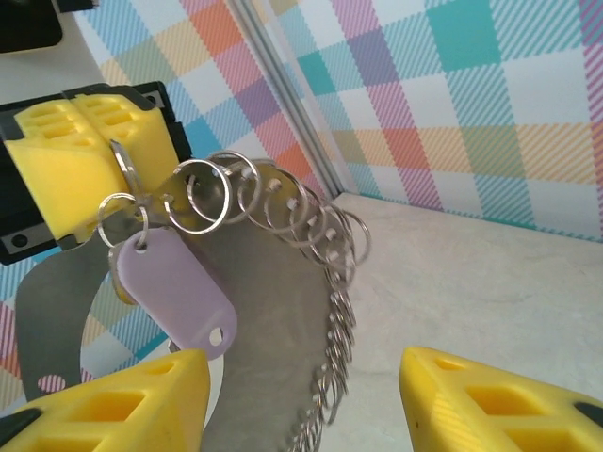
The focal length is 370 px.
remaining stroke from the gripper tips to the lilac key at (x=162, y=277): 3.5 centimeters.
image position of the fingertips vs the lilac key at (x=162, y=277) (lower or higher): Lower.
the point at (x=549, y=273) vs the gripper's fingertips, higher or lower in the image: Higher.
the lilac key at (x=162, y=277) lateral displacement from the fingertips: 4.6 centimeters to the left.
